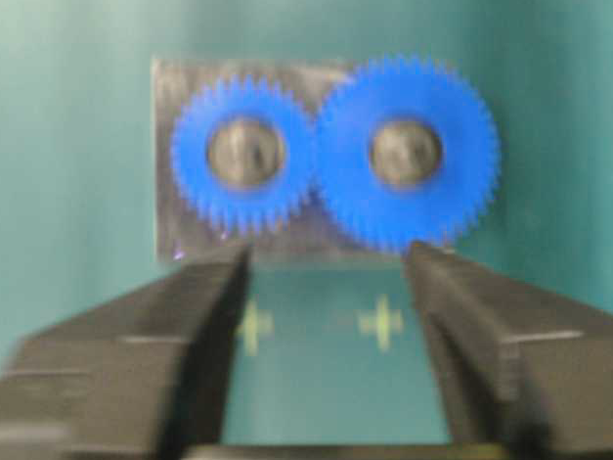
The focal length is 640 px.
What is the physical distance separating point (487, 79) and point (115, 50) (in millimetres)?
200

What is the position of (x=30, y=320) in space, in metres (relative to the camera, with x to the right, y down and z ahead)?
(-0.143, 0.047, 0.330)

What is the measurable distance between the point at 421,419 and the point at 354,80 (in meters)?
0.191

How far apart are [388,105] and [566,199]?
140 mm

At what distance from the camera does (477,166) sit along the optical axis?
0.938 ft

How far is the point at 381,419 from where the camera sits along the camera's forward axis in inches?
13.83

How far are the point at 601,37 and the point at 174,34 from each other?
236mm

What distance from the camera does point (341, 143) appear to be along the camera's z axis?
0.916 ft

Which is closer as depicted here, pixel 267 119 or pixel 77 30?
pixel 267 119

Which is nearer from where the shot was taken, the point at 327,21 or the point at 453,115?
the point at 453,115

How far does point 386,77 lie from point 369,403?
0.177 meters

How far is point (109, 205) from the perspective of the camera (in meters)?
0.332

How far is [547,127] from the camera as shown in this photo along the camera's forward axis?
1.171 ft

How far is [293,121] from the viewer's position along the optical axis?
0.277 m

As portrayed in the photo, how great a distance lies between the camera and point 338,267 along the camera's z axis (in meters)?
0.346

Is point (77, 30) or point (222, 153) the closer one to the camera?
point (222, 153)

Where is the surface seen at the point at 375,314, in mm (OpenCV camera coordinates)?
(38, 46, 348)

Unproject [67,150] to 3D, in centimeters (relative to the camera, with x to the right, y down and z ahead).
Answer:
(-12.4, -4.1, 33.1)

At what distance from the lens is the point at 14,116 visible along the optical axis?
1.080 ft

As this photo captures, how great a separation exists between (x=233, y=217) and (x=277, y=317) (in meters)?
0.086

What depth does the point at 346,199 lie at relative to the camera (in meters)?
0.280
